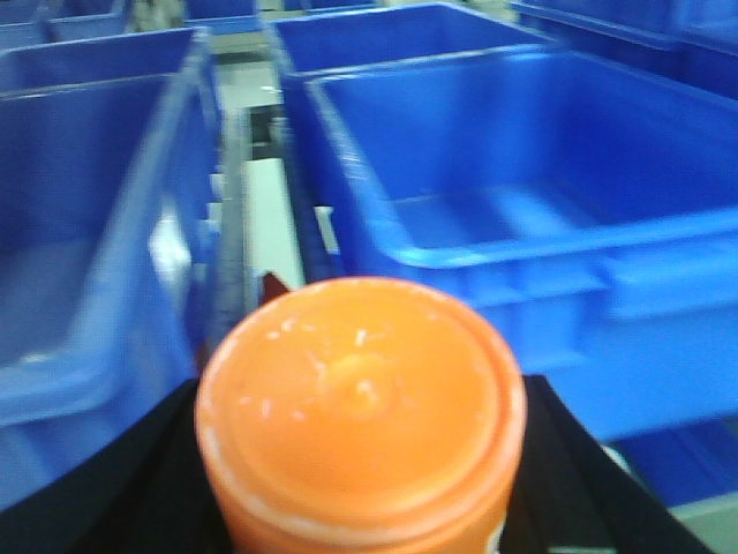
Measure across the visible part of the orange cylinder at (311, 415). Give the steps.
True size ~ 4.8 cm
Edge pixels: (196, 415), (526, 415)
Size in the image = 526 - 196 = 330 px
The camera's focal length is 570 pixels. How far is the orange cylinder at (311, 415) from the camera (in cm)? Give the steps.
Distance from the camera = focal length * true size / size in the image = 570 * 4.8 / 330 = 8.3 cm
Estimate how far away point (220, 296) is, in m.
0.484
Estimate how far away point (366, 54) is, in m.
0.986
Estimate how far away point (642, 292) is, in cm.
28.2
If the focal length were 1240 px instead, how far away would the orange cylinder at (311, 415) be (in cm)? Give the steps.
Distance from the camera = focal length * true size / size in the image = 1240 * 4.8 / 330 = 18.0 cm
